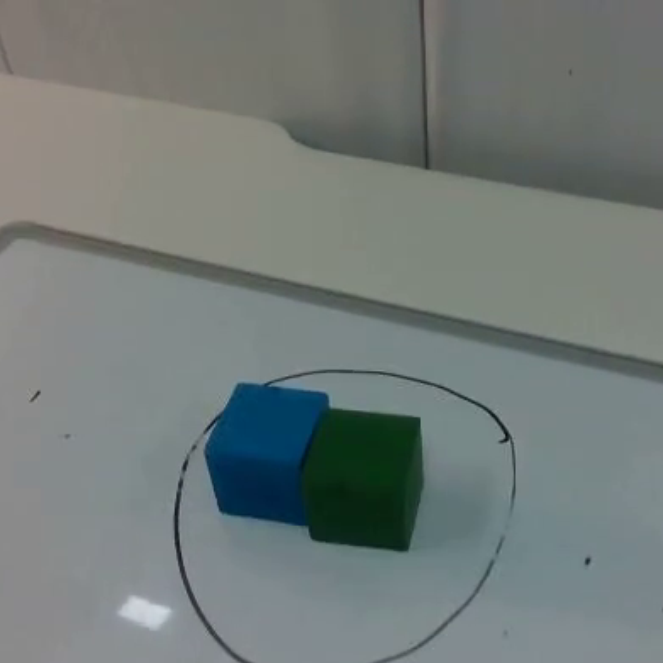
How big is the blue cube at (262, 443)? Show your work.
Actual size ≈ 6.8 cm
Endpoints: (249, 516), (274, 386)
Apparent size = √((274 - 249)² + (516 - 386)²) = 132 px
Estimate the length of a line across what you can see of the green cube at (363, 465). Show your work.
Actual size ≈ 6.7 cm
Endpoints: (355, 545), (369, 412)
Apparent size = √((369 - 355)² + (545 - 412)²) = 134 px
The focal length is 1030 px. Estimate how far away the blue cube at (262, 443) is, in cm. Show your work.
Distance = focal length × actual size / apparent size = 1030 × 6.8 / 132 = 53.1 cm
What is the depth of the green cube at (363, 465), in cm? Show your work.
Distance = focal length × actual size / apparent size = 1030 × 6.7 / 134 = 51.5 cm
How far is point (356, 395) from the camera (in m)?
0.599
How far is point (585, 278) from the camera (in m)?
0.672
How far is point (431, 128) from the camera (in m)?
0.800
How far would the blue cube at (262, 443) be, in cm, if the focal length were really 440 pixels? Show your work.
Distance = focal length × actual size / apparent size = 440 × 6.8 / 132 = 22.7 cm
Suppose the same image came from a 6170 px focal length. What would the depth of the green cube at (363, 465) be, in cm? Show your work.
Distance = focal length × actual size / apparent size = 6170 × 6.7 / 134 = 308.5 cm
